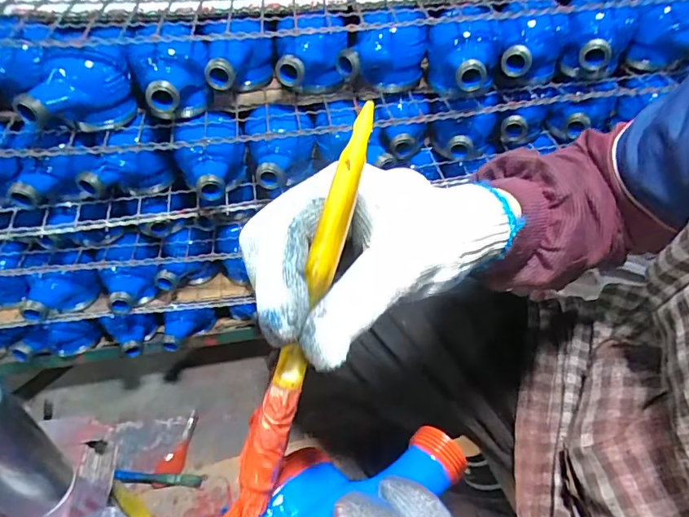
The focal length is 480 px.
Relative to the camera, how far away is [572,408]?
16.81 inches

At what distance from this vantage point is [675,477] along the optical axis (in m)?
0.32

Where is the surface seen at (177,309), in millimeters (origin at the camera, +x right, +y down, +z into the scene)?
(-248, 76, 706)

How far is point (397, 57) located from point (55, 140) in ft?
1.34

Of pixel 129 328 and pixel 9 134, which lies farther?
pixel 129 328

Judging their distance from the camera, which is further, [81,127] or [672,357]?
[81,127]

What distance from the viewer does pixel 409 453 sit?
258mm

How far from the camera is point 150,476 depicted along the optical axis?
2.352 feet

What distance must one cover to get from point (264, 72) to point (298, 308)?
495 mm

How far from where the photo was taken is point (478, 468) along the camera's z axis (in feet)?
1.98

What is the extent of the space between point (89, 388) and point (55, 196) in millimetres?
438

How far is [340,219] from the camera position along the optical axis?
184 mm

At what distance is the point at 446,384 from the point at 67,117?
496mm

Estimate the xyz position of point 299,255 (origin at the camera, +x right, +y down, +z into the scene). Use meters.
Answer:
(-0.018, -0.001, 0.186)

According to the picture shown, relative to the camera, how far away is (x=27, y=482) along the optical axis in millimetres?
433

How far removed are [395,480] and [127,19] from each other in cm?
54.1

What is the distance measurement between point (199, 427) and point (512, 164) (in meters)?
0.68

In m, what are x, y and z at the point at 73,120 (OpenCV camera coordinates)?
(-0.299, -0.153, 0.527)

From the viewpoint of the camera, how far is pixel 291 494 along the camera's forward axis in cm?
21.5

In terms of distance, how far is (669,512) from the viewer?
321 mm

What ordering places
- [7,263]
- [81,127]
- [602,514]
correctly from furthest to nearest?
[7,263]
[81,127]
[602,514]

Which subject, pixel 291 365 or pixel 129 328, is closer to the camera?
pixel 291 365

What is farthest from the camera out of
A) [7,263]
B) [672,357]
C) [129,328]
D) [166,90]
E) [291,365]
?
[129,328]
